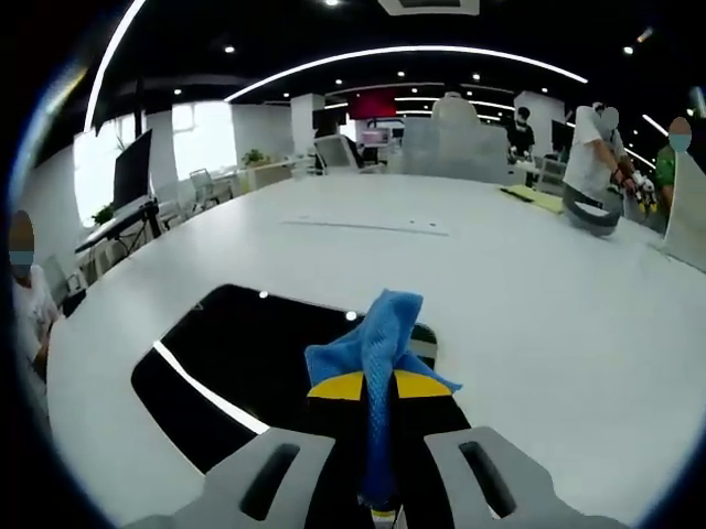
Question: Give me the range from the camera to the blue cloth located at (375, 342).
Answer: 4.5 in.

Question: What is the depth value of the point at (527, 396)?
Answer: 4.2 in.

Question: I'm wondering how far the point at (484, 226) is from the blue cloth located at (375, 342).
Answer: 13.0 in.

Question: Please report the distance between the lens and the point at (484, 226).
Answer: 14.1 in.

